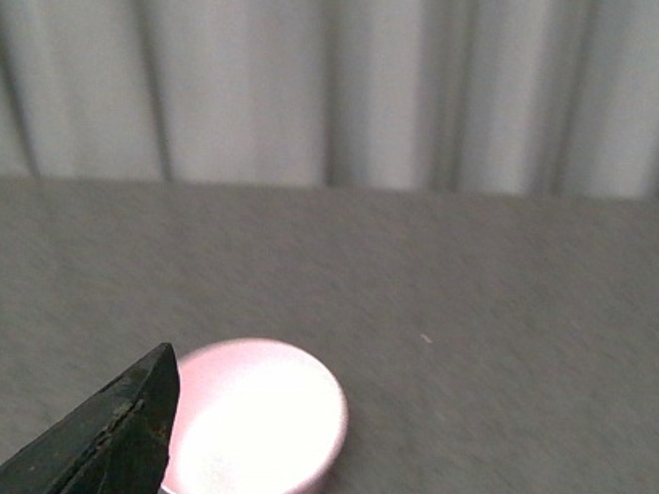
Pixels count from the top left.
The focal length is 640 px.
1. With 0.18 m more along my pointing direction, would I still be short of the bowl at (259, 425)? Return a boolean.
true
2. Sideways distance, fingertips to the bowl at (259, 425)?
0.088 m to the left
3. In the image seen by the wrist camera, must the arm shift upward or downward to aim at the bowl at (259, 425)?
down
